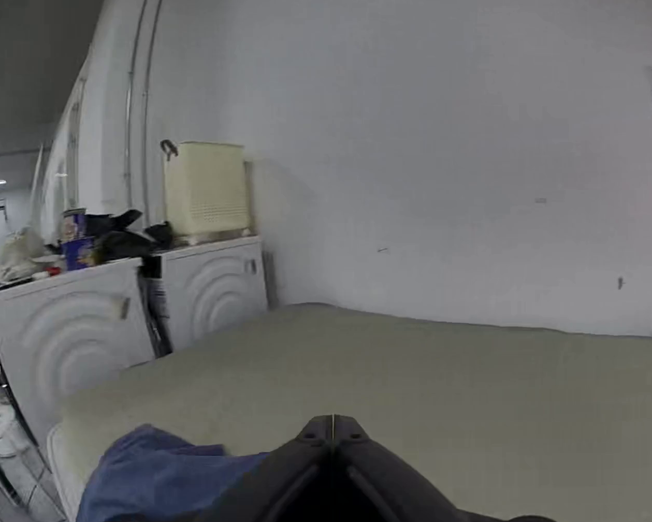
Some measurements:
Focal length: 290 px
Not the pixel distance, the real one: how far is the point at column 125, row 215 from the point at column 309, row 191?

~2.8 ft.

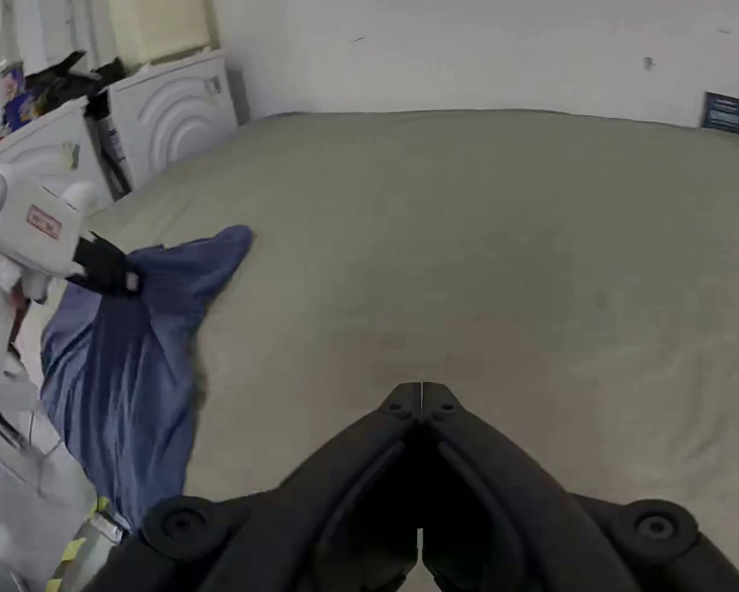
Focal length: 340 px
Not the pixel distance, the real one: how far is the point at column 665, row 347 from the point at column 530, row 471?

~0.9 ft.

